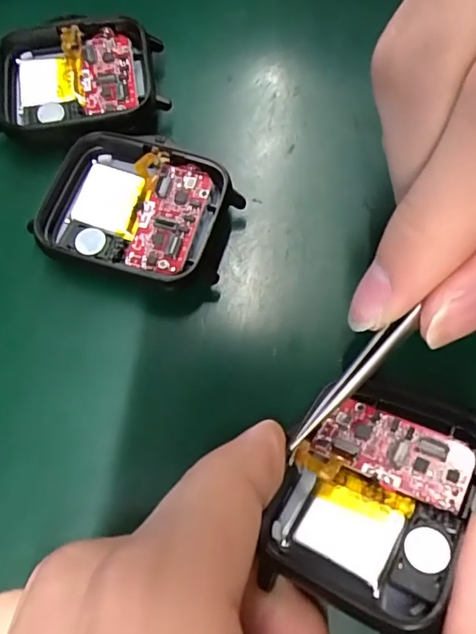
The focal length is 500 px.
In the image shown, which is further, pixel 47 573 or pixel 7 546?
pixel 7 546

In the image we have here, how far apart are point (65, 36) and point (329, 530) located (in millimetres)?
149

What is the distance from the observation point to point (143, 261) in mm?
123

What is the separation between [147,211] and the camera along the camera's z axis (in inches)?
5.00

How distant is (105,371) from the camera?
0.390ft

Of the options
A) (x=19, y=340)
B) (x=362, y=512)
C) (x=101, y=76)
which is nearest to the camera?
(x=362, y=512)

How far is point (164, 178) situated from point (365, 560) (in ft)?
0.32

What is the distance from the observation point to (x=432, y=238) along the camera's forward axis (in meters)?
0.09

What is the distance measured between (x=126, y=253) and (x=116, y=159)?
0.03 m

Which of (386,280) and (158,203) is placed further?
(158,203)

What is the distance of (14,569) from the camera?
10.3 centimetres

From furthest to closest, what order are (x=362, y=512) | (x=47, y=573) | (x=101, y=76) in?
(x=101, y=76) > (x=362, y=512) > (x=47, y=573)

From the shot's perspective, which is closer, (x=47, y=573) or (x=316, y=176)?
(x=47, y=573)

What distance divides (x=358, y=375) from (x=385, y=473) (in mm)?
20

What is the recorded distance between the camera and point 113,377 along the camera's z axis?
118 millimetres

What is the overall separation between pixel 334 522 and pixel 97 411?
0.189 ft

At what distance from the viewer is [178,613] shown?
0.06 metres

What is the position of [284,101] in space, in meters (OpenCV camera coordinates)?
(0.014, -0.063, 0.147)

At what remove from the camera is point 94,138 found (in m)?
0.13

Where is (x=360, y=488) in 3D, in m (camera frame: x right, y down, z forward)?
(0.024, 0.034, 0.100)

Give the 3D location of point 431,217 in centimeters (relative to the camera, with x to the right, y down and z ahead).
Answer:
(3.4, -1.7, 8.8)

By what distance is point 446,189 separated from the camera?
0.279 ft

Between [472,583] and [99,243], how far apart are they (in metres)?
0.10
